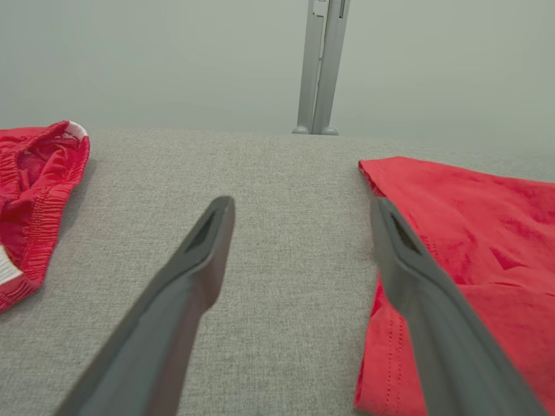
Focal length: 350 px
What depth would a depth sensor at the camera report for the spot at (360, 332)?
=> 19.9 cm
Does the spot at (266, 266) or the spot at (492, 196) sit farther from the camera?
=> the spot at (492, 196)
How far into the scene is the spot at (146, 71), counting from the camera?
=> 65.6 cm
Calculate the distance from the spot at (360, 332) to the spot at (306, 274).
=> 5.0 cm
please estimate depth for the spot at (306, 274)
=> 22.9 cm
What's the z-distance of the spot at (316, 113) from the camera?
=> 73.6 cm
